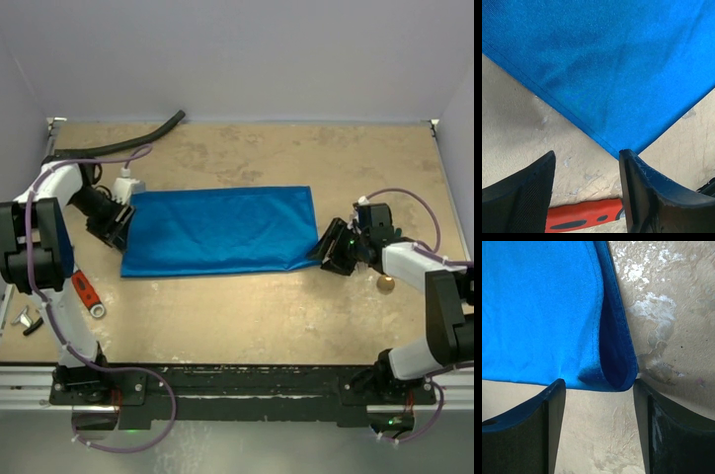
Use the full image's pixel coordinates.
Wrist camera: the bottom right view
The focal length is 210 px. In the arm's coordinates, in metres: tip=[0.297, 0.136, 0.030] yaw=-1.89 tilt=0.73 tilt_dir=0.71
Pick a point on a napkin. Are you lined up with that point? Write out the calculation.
Napkin: pixel (503, 314)
Where the gripper would land if it went straight down: (599, 382)
Offset right in the picture ≈ -0.131 m
Offset up in the picture ≈ 0.020 m
Picture right, in the arm's axes = (cos(yaw), sin(yaw)) = (cos(-1.89), sin(-1.89)) = (-0.314, -0.949)
Picture up, in the arm's axes = (-sin(yaw), cos(yaw)) = (0.949, -0.314)
Move = offset right * picture right + offset up * picture up = -0.131 * (-0.314, -0.949) + 0.020 * (0.949, -0.314) = (0.060, 0.118) m
New position = tip + move = (0.297, 0.136) + (0.060, 0.118) = (0.357, 0.254) m
Distance to move = sqrt(0.060^2 + 0.118^2) = 0.132 m
Lined up (within 0.02 m)? 0.132 >= 0.02, so no
